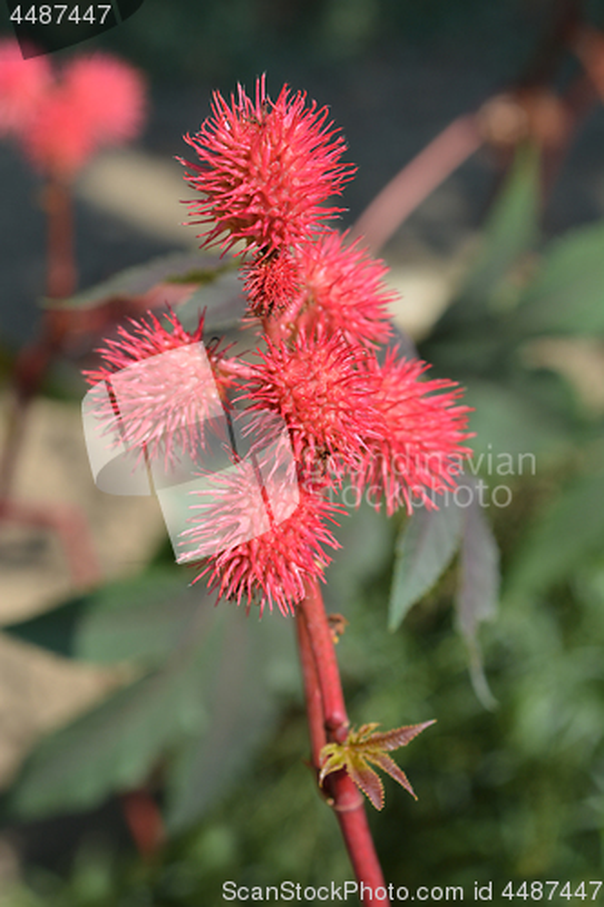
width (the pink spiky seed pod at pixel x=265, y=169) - 1.2 inches
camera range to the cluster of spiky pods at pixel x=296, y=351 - 7.7 inches
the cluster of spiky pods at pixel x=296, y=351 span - 3.7 inches
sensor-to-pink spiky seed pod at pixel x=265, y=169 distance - 7.6 inches
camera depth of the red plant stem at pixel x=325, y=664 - 7.9 inches
